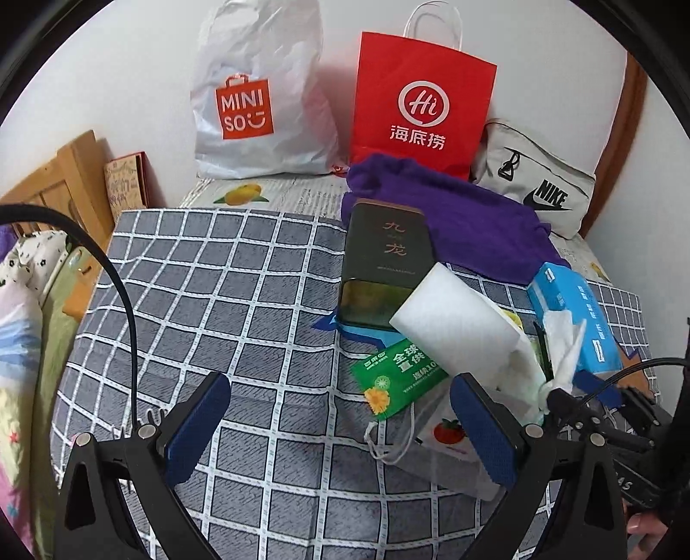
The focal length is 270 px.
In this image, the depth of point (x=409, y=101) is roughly 33.3 centimetres.
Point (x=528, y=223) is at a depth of 37.9 centimetres.
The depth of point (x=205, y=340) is 21.0 centimetres.
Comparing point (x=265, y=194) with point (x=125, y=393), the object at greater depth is point (x=265, y=194).
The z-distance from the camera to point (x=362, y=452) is 16.4 centimetres.
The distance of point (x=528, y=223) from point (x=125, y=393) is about 61.1 centimetres.
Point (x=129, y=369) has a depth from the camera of 17.6 centimetres.
